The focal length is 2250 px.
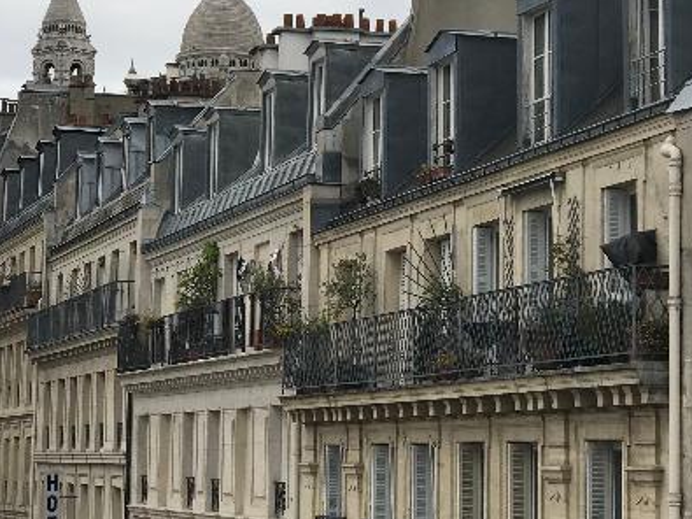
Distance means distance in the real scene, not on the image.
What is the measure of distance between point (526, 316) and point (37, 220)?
106 feet

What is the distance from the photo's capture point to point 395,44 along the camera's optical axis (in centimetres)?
3190

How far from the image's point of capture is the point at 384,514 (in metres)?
28.3

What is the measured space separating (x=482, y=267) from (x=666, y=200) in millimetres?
5337

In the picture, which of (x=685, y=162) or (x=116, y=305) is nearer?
(x=685, y=162)

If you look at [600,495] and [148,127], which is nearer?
[600,495]

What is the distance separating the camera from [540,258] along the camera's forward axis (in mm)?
24114

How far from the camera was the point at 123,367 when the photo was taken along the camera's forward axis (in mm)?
41358

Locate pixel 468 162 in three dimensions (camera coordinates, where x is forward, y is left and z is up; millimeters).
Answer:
(26904, -1469, 1165)

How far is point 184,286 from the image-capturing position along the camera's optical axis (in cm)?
3697

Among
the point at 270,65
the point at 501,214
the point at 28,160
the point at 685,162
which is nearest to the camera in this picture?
the point at 685,162

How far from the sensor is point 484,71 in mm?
27118

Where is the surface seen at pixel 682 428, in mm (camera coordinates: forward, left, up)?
(19820, -2973, -1497)

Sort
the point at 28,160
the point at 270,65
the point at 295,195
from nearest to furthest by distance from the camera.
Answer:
the point at 295,195
the point at 270,65
the point at 28,160

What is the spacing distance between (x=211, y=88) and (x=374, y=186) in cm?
2015

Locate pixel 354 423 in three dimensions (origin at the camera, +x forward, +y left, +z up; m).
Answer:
(28.91, -0.11, -2.10)

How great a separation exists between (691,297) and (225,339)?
16.0 meters

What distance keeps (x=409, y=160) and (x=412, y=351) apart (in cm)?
398

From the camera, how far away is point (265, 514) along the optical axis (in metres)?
33.5

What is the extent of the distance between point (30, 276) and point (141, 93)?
6.50m

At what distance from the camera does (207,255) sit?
3643 centimetres

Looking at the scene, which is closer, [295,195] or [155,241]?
[295,195]

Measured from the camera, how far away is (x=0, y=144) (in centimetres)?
6658
